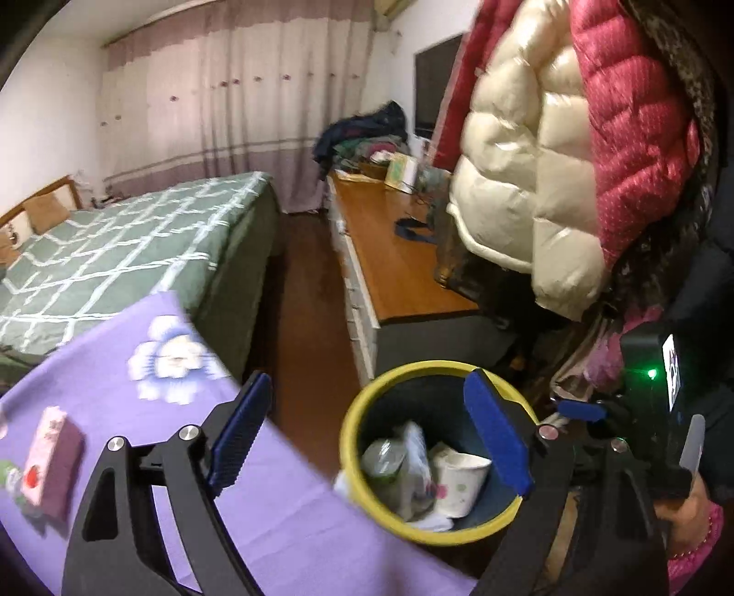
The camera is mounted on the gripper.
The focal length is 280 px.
(1) Which is nearer in depth, the spot at [318, 274] or the spot at [216, 168]? Return JSON.
Solution: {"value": "spot at [318, 274]"}
(2) How far is the spot at [442, 279] from where the picture was taken (metres)? Return JSON.
Solution: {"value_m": 0.73}
(3) What's the camera's distance to the spot at [264, 79] (metres)? Return JSON.
Solution: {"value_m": 1.92}
(4) What depth would a depth sensor at the camera report for the spot at [243, 179] (metres)? Return JSON.
Solution: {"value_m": 1.67}
(5) How much distance separates the camera from the spot at [553, 137] (metres)? Return JSON.
Solution: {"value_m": 0.25}
